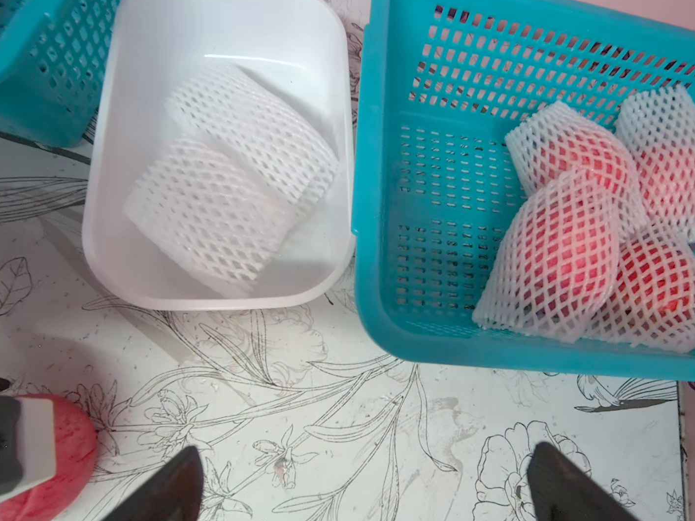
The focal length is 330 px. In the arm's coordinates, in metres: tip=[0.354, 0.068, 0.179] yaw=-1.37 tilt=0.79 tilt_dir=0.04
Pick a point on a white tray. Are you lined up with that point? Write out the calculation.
White tray: pixel (270, 28)
Going straight down, the gripper lands at: (330, 419)
Offset right in the picture ≈ -0.070 m
Offset up in the picture ≈ 0.304 m
Picture right, in the arm's axes = (cos(yaw), sin(yaw)) = (cos(-1.37), sin(-1.37)) = (0.199, -0.980)
Picture up, in the arm's axes = (-sin(yaw), cos(yaw)) = (0.980, 0.199)
Move = offset right × picture right + offset up × picture up = -0.070 × (0.199, -0.980) + 0.304 × (0.980, 0.199) = (0.284, 0.129) m
New position = tip + move = (0.354, 0.068) + (0.284, 0.129) = (0.638, 0.197) m
Length of the move = √(0.284² + 0.129²) = 0.312 m
Lined up (within 0.02 m)? 0.312 ≥ 0.02, so no
